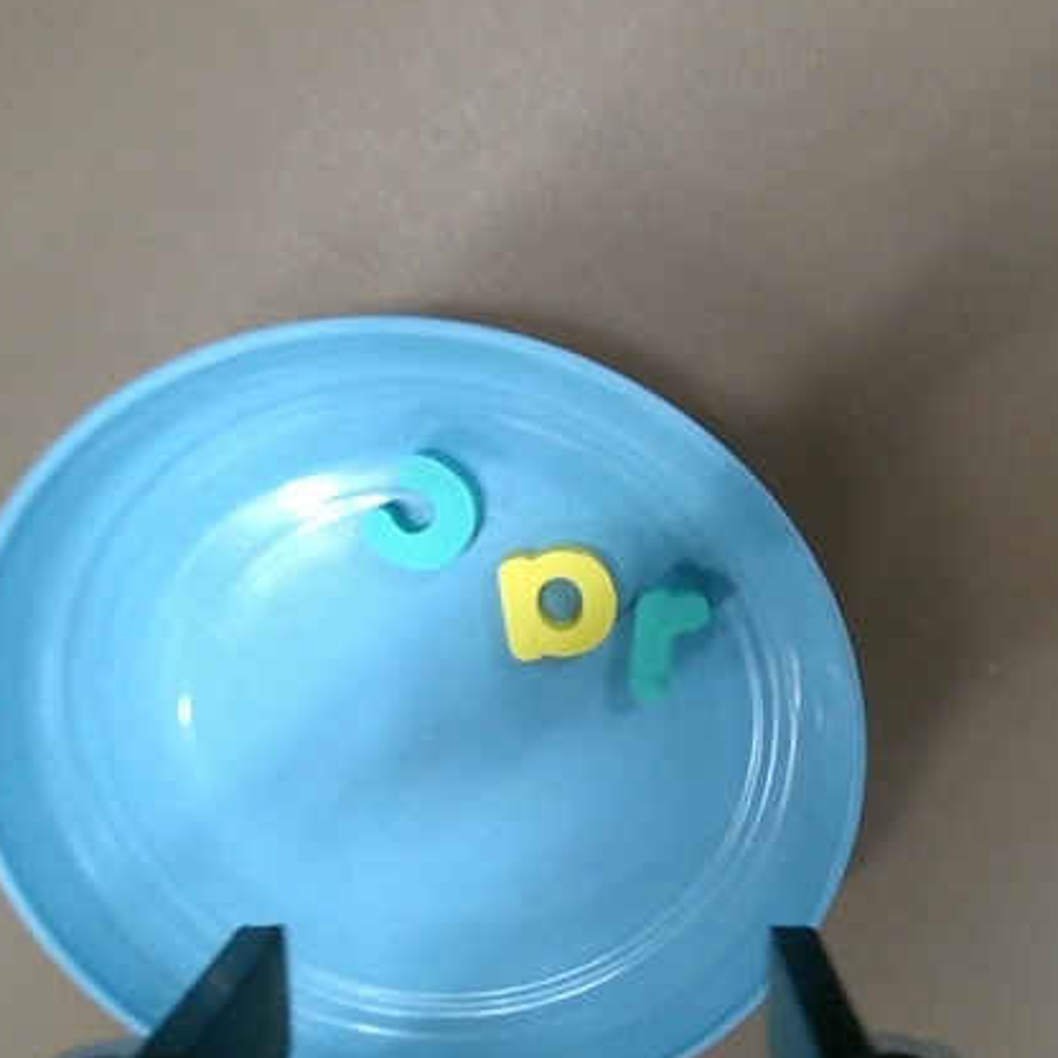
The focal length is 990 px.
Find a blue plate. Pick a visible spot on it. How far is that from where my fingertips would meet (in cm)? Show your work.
Where the fingertips would meet: at (528, 961), depth ≈ 16.4 cm
Blue plate: at (235, 718), depth ≈ 23.2 cm
Forward = object depth − fingertip depth = 23.2 − 16.4 = 6.8 cm
Right of the fingertips ≈ -7.4 cm
Down from the fingertips ≈ -3.2 cm
Total distance = √(forward² + right² + down²) = √(6.8² + (-7.4)² + (-3.2)²) = 10.5 cm
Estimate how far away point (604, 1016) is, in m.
0.248
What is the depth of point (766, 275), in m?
0.204
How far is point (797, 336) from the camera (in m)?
0.208
